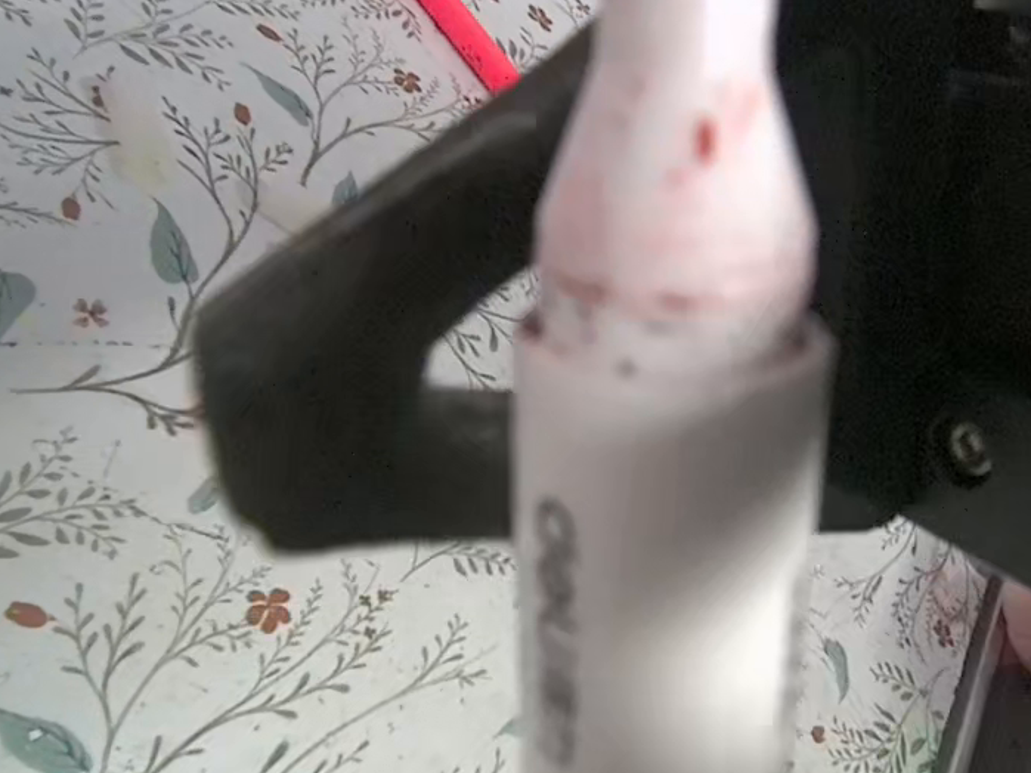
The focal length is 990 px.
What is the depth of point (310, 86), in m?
0.416
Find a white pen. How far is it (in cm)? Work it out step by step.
Location: (671, 351)
Edge pixels: (514, 477), (817, 503)
Apparent span = sqrt((817 - 514)^2 + (503 - 477)^2) = 304 px
True span ≈ 1.5 cm
Distance = focal length * true span / apparent span = 990 * 1.5 / 304 = 4.9 cm
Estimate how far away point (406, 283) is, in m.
0.072
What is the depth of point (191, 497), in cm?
30.0
